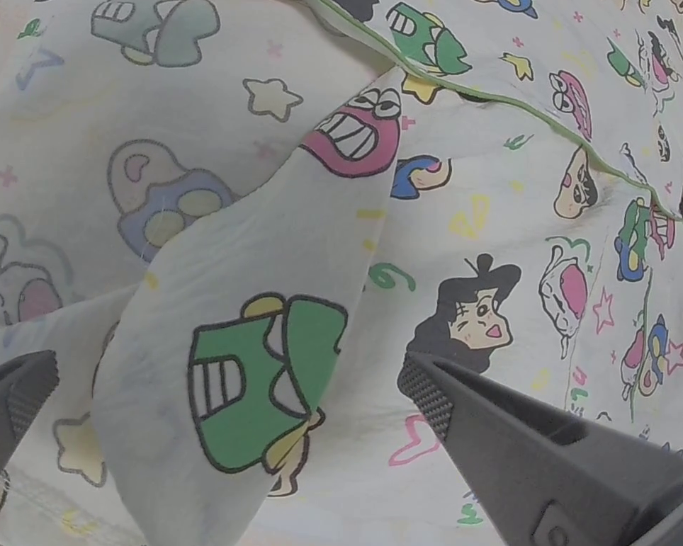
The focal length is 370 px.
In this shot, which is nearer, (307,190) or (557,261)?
(307,190)

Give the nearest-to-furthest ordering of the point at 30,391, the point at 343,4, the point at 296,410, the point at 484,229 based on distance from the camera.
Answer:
the point at 30,391, the point at 296,410, the point at 343,4, the point at 484,229

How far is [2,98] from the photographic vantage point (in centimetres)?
7.9

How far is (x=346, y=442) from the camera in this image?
0.442 ft

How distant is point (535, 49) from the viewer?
19.4 cm

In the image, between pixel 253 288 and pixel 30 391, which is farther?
pixel 253 288

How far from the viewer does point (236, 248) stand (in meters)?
0.10

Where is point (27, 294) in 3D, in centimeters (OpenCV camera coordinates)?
(-10.0, 1.3, 9.4)

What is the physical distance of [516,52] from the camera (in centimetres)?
18.7

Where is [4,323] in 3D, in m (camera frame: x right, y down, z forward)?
(-0.108, 0.024, 0.091)

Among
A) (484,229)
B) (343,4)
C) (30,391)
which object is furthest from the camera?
(484,229)

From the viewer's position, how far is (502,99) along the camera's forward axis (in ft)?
0.55

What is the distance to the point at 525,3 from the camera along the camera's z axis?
7.66 inches

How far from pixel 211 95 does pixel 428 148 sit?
0.09 m

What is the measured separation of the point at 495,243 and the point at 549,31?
0.530ft

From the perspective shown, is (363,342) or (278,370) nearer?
(278,370)

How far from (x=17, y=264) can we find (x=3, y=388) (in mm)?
57

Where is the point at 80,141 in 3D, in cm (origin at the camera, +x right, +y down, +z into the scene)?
(-8.6, -4.1, 9.7)

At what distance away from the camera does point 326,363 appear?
106 mm

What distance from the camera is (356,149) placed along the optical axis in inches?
4.79

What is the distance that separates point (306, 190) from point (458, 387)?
0.07 meters

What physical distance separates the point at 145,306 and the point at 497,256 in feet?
0.44
